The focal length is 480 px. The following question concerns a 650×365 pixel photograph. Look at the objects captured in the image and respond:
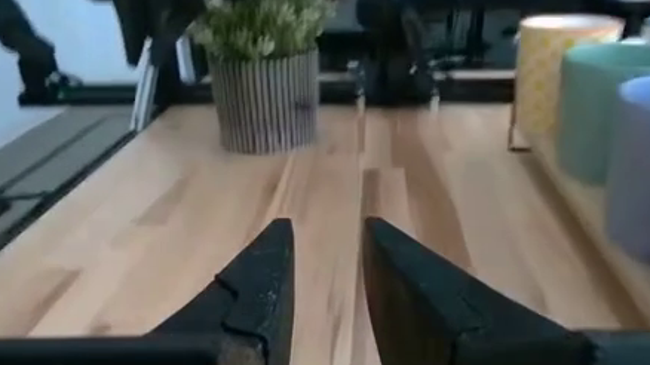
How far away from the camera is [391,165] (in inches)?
21.47

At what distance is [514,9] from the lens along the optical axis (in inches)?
36.94

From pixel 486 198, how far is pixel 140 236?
0.33m

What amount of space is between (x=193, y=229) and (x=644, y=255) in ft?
1.11

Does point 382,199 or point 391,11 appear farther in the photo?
point 391,11

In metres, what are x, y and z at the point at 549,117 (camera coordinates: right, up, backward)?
(0.215, 0.063, -0.477)

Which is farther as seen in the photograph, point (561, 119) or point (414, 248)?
point (561, 119)

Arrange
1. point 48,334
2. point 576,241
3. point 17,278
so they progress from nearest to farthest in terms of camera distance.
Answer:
1. point 48,334
2. point 17,278
3. point 576,241

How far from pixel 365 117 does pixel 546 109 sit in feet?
0.86

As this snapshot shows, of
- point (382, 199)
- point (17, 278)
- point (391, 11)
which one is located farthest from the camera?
point (391, 11)

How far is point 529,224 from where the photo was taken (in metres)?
0.43

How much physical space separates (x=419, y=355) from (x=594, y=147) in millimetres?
364

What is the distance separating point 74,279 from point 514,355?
1.293 feet

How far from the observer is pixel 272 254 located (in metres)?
0.08

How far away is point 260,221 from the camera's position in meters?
0.45

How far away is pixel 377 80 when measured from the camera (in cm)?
72.5

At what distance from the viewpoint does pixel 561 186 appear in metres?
0.41

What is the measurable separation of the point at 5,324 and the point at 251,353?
1.209 feet

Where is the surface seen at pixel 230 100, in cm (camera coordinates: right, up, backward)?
(-11.2, 9.8, -55.9)

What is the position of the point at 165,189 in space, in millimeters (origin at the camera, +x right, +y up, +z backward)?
(-172, -7, -507)

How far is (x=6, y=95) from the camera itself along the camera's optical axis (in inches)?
96.95

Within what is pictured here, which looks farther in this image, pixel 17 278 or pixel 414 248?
pixel 17 278

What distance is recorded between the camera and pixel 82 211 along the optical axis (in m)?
0.47
